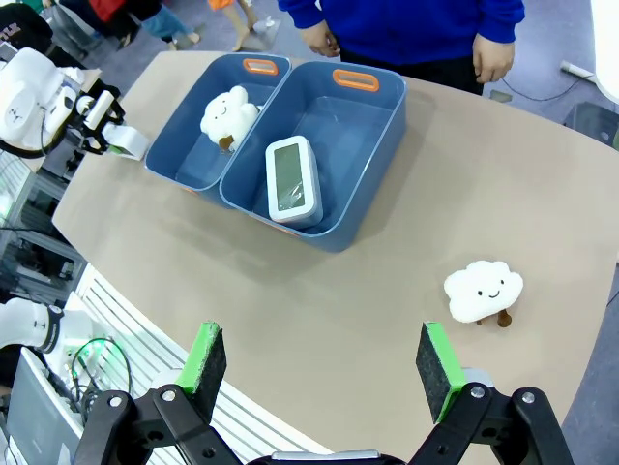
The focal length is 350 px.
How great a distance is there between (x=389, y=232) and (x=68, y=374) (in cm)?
89.3

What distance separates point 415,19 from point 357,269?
1.486 feet

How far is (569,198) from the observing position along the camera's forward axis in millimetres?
417

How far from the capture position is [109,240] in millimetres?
679

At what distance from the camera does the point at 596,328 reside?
13.76 inches

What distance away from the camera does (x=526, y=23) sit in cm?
152.8

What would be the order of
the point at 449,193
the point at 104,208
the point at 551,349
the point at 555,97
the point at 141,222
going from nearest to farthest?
1. the point at 551,349
2. the point at 449,193
3. the point at 141,222
4. the point at 104,208
5. the point at 555,97

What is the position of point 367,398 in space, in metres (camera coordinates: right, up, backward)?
(0.074, -0.208, -0.426)

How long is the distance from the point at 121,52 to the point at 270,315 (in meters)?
3.80

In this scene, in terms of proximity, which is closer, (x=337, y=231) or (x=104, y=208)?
(x=337, y=231)

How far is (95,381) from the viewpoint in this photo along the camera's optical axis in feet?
2.45

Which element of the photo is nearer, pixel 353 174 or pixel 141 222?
pixel 353 174

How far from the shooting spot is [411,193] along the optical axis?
1.643 ft

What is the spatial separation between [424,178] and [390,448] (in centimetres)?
38.3

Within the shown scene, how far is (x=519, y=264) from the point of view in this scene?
417mm

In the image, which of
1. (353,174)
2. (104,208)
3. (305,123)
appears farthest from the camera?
(104,208)

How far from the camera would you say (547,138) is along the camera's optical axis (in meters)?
0.45

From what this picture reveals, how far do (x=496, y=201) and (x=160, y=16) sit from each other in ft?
9.28

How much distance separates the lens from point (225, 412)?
2.063ft

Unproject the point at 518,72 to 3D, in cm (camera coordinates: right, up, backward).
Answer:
(108.4, 87.0, -145.2)

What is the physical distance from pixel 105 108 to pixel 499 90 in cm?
168.0

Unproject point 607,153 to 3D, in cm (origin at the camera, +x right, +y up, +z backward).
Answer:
(48.4, 14.0, -41.0)

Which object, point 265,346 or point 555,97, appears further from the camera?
point 555,97
